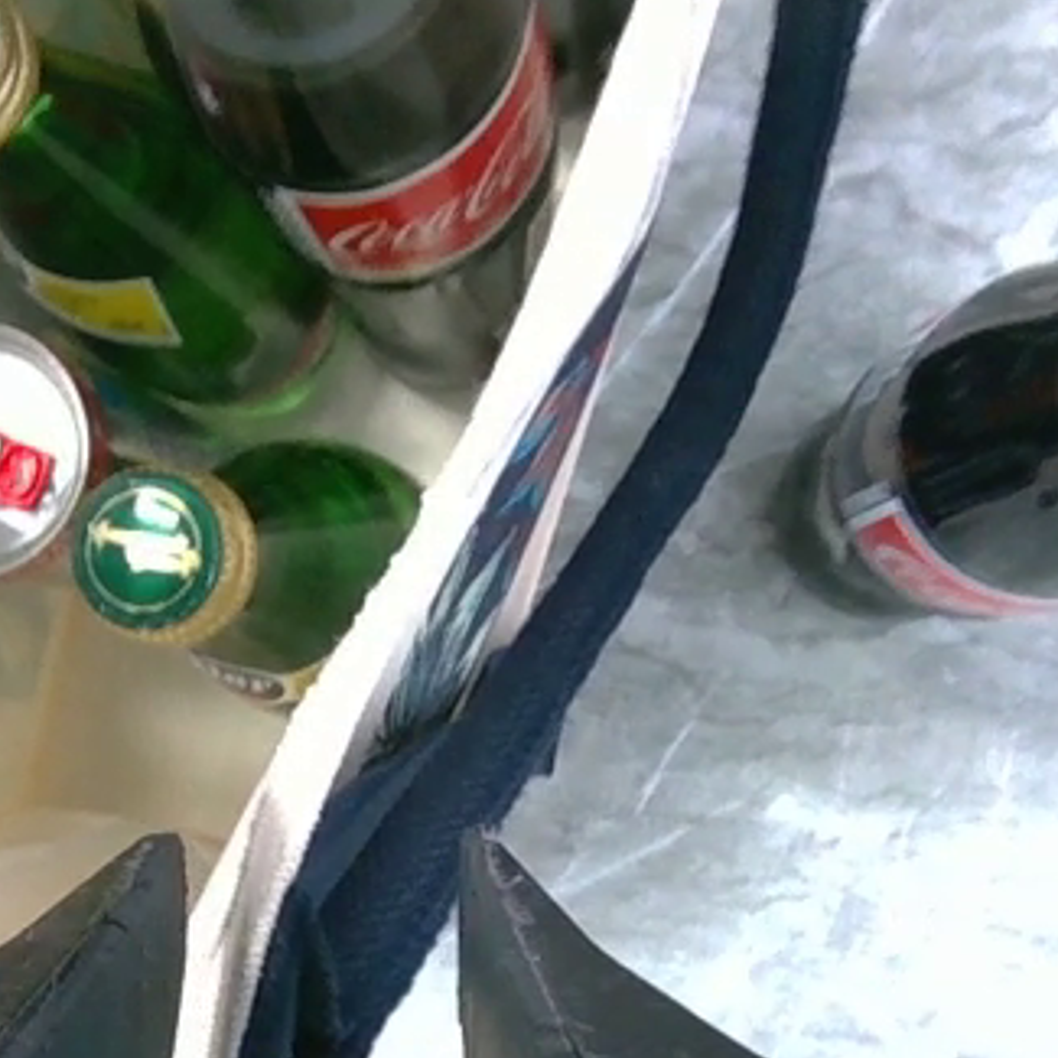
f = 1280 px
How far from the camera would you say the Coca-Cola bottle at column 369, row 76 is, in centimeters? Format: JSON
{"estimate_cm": 18.1}
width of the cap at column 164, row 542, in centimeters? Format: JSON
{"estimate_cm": 2.8}
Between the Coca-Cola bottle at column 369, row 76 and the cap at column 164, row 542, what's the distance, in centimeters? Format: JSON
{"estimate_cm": 7.3}
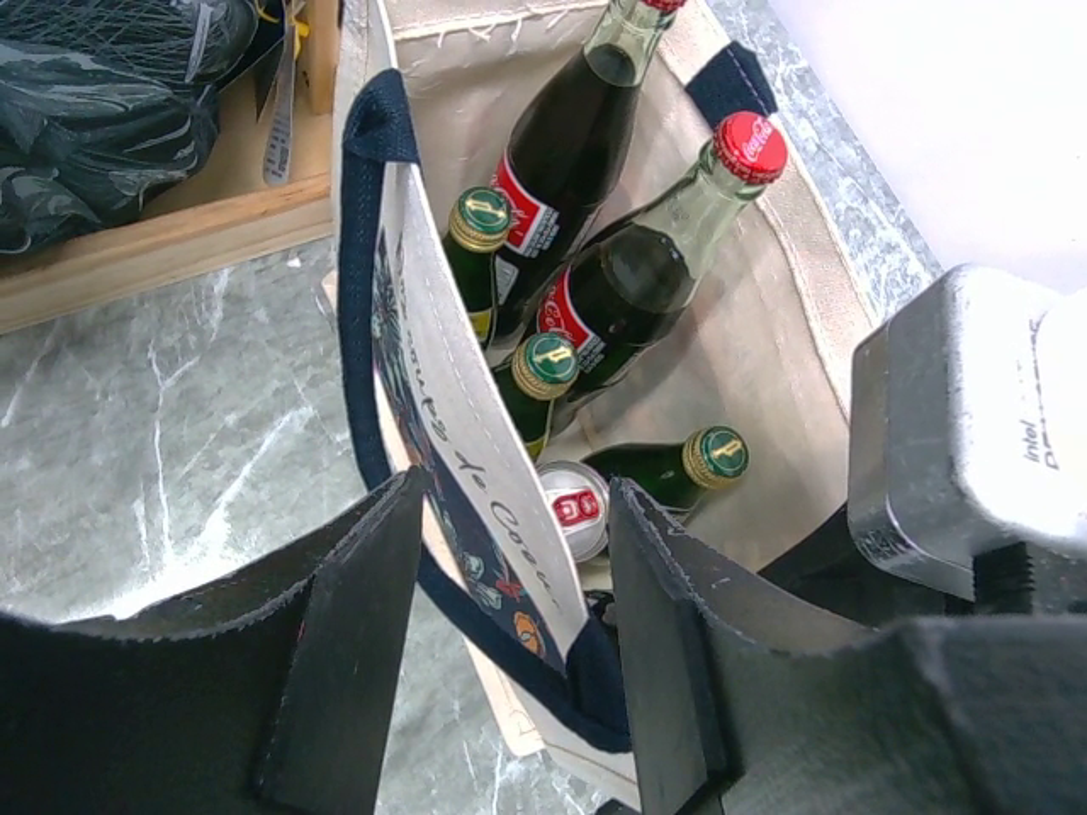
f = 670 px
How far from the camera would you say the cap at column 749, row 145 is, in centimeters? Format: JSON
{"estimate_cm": 23.0}
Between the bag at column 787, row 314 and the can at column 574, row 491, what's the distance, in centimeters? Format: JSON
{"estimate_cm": 13.1}
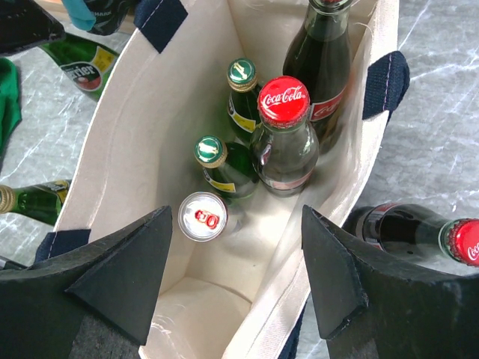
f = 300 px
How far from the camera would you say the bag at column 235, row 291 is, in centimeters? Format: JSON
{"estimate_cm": 41.2}
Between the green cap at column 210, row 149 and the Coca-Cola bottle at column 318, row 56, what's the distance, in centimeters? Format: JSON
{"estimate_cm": 11.4}
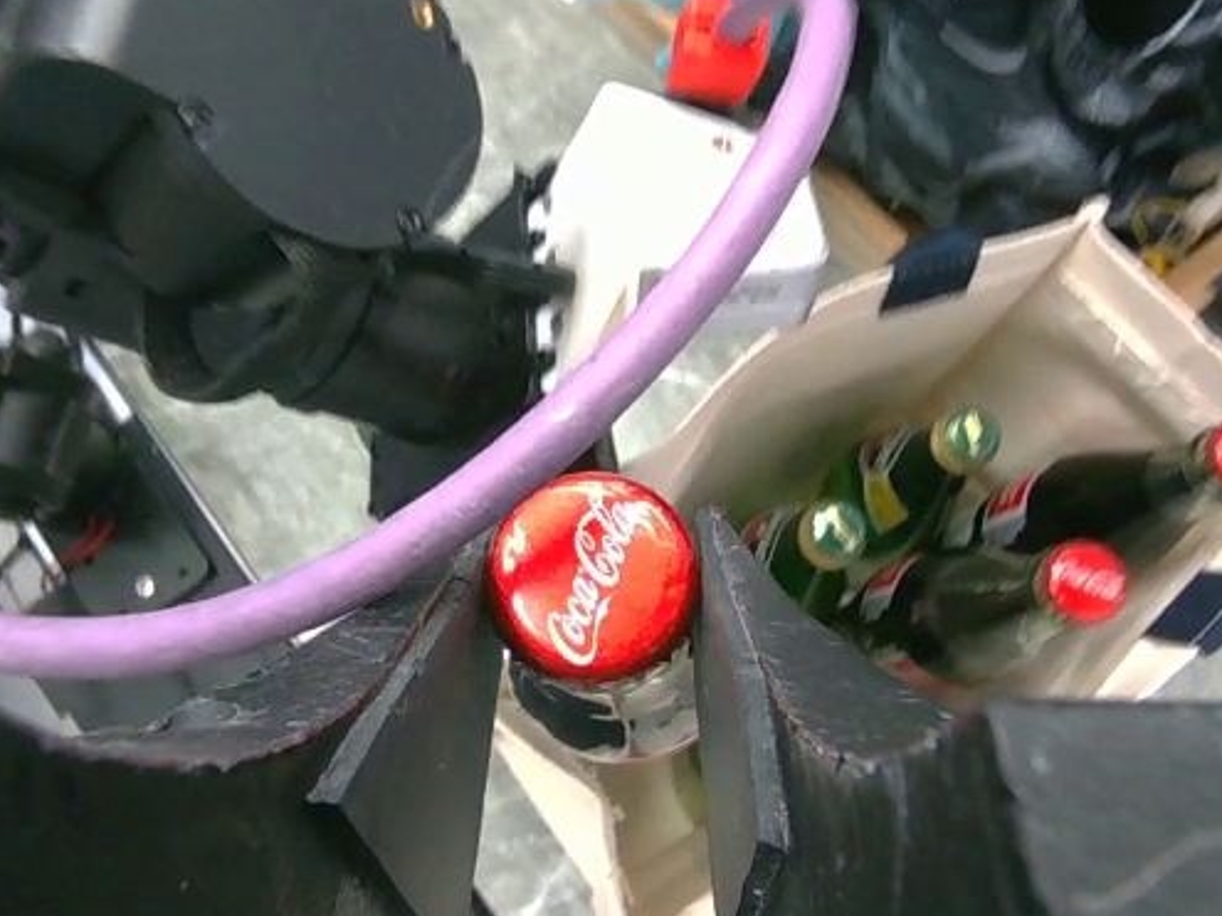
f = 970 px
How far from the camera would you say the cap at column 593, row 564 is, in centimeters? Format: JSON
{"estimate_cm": 12.1}
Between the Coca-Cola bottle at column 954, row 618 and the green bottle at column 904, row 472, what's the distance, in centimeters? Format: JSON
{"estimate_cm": 10.7}
